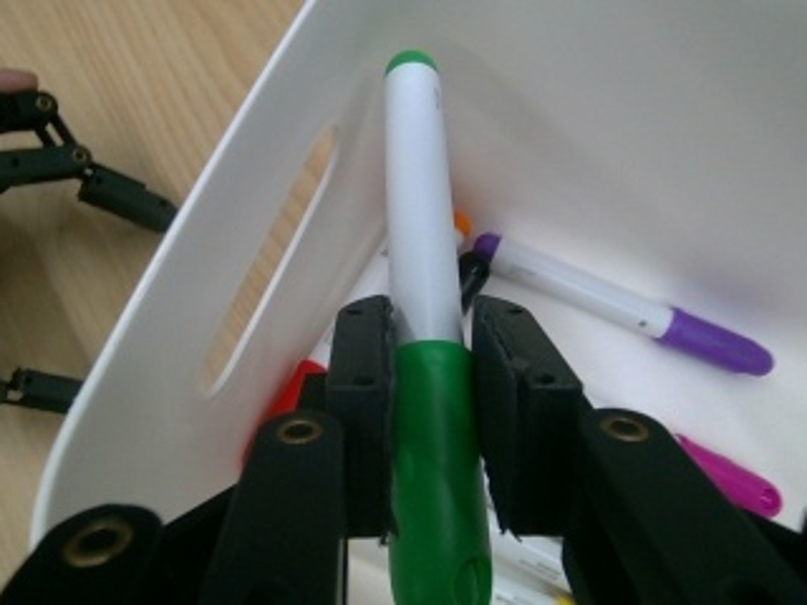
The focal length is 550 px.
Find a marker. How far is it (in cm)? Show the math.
Pixel: (682, 331)
Endpoints: (474, 246), (770, 367)
Apparent size = √((770 − 474)² + (367 − 246)²) = 320 px
True size ≈ 13.7 cm
Distance from the camera = focal length × true size ÷ apparent size = 550 × 13.7 ÷ 320 = 23.5 cm
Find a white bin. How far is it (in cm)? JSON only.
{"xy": [684, 132], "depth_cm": 16.8}
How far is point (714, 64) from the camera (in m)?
0.14
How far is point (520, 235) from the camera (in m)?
0.25
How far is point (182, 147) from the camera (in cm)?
27.3
